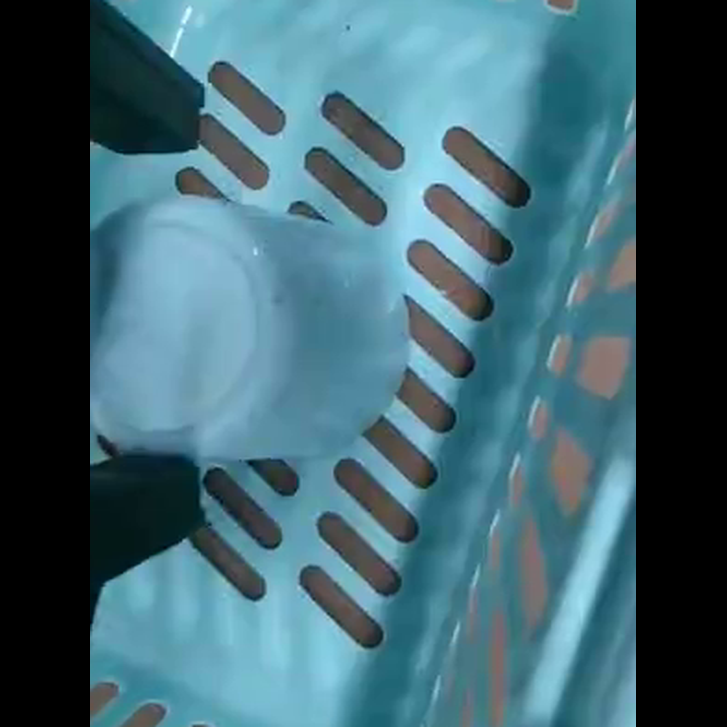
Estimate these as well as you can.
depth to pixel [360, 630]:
229 mm
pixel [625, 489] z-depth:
79 mm
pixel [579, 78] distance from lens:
208 mm
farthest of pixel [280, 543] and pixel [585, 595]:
pixel [280, 543]
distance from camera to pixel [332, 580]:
231 mm
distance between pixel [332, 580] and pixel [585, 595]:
159 mm
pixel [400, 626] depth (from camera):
225 mm
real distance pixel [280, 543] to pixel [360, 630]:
38 mm
